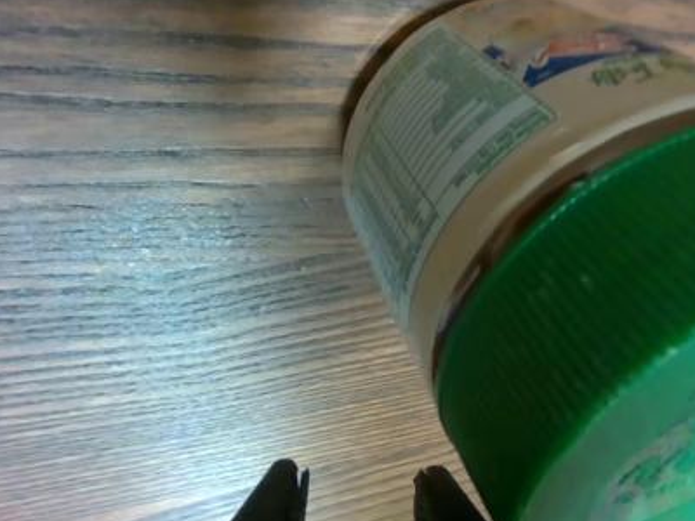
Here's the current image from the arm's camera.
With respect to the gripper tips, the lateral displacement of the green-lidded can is 0.029 m right.
